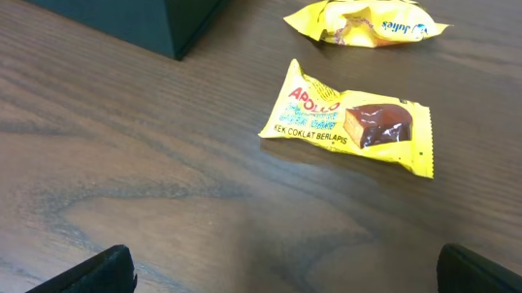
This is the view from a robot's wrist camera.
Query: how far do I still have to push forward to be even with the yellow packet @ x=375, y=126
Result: Close to 11.3 centimeters.
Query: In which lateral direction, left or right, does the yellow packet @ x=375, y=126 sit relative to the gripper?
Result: I'd say right.
